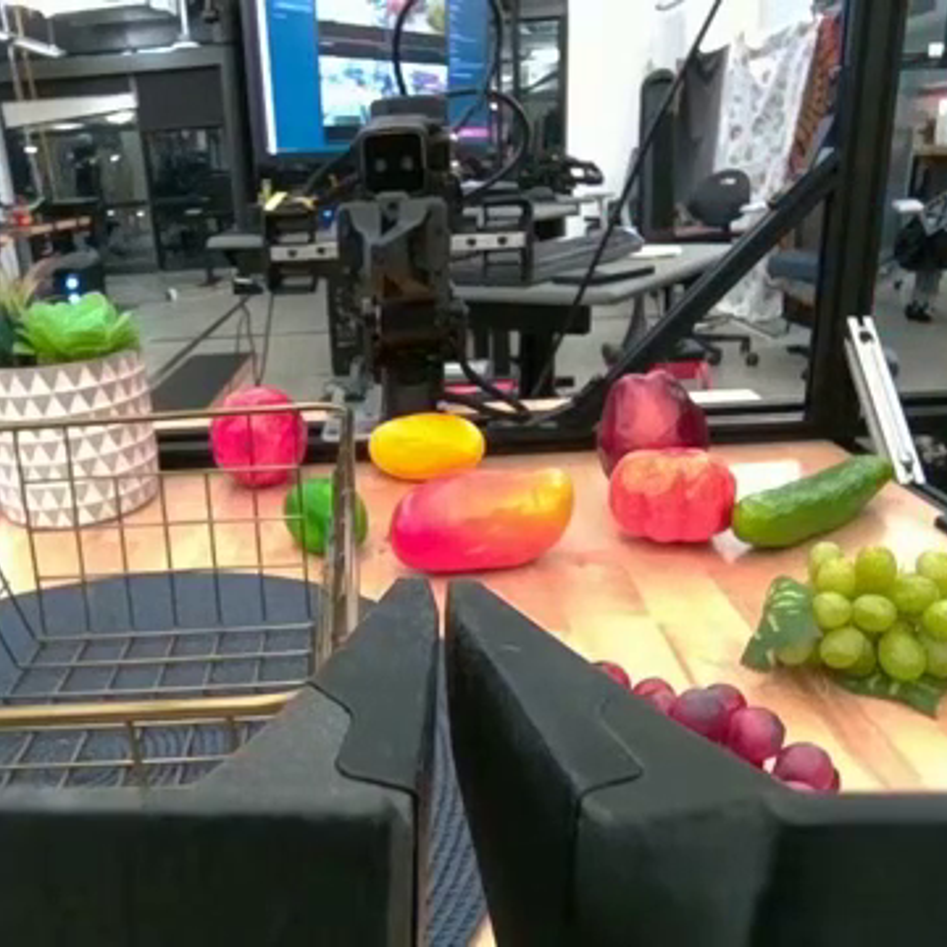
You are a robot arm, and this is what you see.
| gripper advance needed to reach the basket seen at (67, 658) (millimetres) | 308 |
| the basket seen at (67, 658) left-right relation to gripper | left |
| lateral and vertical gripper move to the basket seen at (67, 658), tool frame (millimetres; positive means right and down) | -170, 195 |
